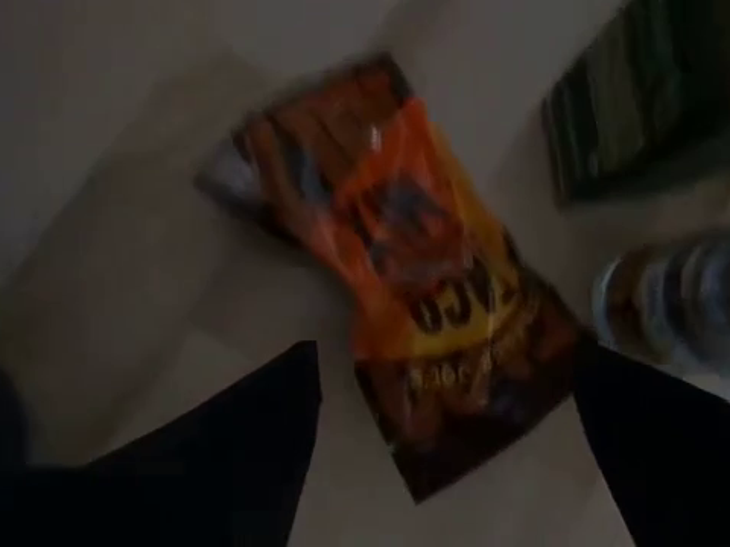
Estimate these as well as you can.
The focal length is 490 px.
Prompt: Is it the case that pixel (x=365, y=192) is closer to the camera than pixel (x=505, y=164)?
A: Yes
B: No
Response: A

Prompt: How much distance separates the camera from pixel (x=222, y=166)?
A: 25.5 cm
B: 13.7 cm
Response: B

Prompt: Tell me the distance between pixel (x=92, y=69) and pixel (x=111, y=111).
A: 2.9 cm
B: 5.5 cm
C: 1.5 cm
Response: C

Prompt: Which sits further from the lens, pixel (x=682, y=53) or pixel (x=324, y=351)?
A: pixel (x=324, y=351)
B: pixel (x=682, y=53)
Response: A

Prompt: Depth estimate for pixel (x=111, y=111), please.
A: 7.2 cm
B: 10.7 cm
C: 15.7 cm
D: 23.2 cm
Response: C

